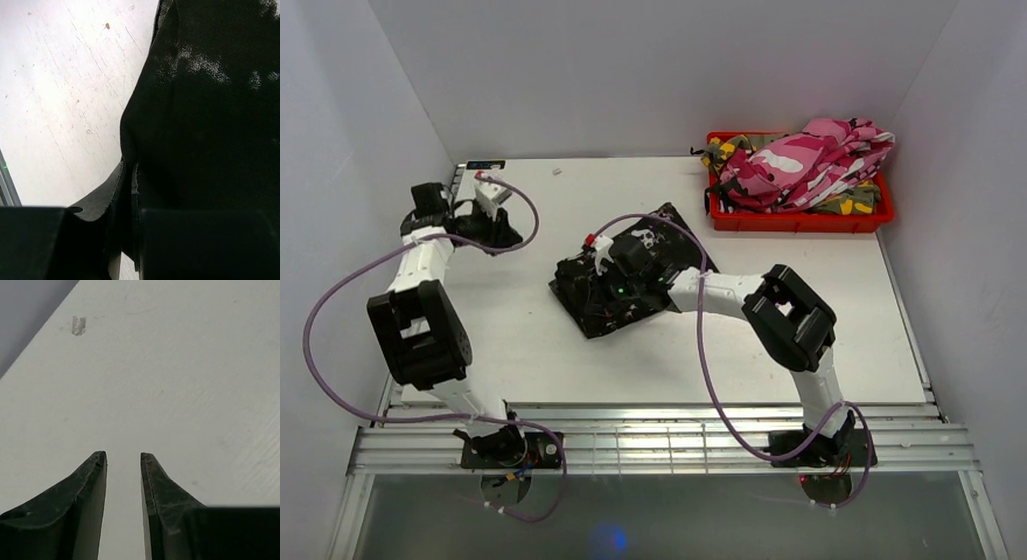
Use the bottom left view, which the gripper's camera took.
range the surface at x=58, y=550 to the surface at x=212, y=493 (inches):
9
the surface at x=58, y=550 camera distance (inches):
3
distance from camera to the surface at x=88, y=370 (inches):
14
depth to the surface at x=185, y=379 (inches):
12
